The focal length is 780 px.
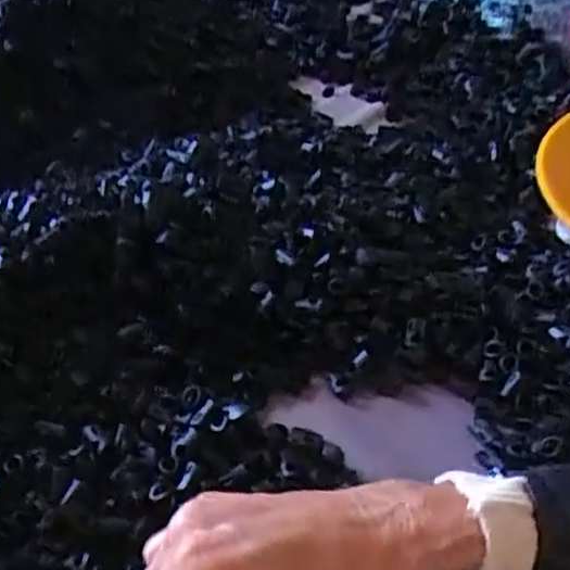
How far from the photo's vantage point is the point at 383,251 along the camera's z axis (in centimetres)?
53.0

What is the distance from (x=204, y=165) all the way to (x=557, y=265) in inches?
10.17

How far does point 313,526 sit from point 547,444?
22.3 centimetres

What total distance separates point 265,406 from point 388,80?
1.400 feet

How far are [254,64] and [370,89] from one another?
0.116m

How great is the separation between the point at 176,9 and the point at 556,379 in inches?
21.95

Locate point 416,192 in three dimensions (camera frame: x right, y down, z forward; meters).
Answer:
(0.097, -0.066, 0.593)

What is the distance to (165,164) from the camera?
1.917ft

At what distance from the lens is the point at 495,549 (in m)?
0.275

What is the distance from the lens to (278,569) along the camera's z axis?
0.250 metres

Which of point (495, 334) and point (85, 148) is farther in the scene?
point (85, 148)

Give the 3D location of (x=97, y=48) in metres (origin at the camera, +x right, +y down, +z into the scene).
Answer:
(-0.165, -0.204, 0.706)

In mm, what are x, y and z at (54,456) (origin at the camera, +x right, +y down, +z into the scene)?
(-125, 94, 413)

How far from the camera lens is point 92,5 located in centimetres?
73.1

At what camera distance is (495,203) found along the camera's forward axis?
2.014 ft

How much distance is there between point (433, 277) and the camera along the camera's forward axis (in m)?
0.520

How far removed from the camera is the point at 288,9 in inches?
35.09

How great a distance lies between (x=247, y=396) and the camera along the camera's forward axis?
1.583 ft

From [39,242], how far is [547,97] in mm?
476
